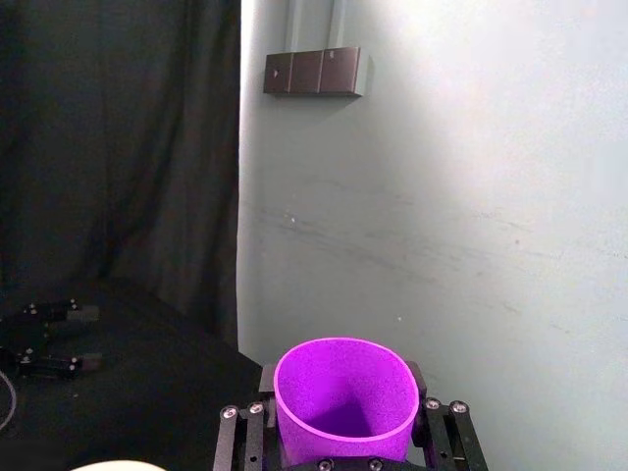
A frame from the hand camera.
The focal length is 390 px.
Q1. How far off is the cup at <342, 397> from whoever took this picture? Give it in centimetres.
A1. approx. 15.9 centimetres

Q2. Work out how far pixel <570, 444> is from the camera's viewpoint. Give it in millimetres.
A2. approx. 606 millimetres

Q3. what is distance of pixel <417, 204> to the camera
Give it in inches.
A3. approx. 28.9 inches

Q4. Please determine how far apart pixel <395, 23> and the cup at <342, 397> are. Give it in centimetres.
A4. approx. 76.1 centimetres

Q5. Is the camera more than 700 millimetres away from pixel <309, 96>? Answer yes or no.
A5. yes

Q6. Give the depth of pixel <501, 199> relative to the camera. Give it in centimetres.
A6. approx. 63.9 centimetres

